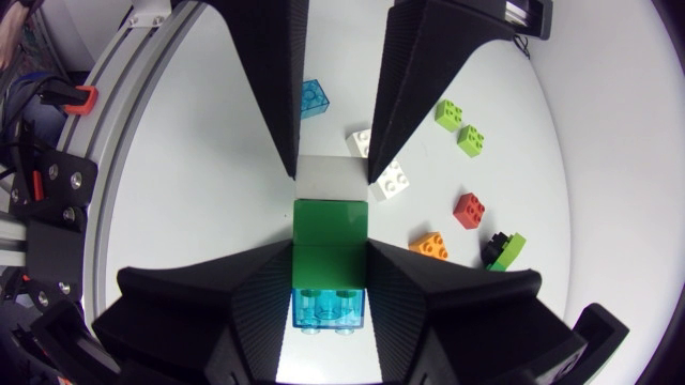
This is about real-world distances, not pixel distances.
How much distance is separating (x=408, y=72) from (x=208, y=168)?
18.7cm

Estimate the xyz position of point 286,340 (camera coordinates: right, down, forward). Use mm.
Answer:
(-41, 141, 177)

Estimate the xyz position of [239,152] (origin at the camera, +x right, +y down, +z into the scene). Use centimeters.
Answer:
(-8.5, -2.5, 20.7)

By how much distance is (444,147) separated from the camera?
287 mm

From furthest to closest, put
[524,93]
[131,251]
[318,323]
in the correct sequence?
[524,93] → [131,251] → [318,323]

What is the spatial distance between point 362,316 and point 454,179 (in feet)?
0.785

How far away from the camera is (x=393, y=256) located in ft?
0.230

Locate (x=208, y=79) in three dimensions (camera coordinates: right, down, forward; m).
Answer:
(-0.130, -0.105, 0.214)

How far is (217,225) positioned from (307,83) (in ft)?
0.509

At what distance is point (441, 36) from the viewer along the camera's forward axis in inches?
2.17

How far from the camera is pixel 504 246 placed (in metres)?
0.229

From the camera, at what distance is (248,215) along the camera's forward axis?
0.646 ft

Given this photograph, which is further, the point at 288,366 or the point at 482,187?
the point at 482,187

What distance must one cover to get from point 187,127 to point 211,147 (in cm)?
3.3

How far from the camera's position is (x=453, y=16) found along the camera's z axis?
4.9 cm

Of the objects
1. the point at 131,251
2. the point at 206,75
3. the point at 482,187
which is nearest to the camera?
the point at 131,251

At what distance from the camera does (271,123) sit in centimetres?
8.0

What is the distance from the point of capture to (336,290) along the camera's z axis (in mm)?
95

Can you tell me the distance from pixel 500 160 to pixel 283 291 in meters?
0.386

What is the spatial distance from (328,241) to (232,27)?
8.5 cm

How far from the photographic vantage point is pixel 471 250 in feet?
0.861

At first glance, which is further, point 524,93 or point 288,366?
point 524,93

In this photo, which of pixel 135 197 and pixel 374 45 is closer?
pixel 135 197
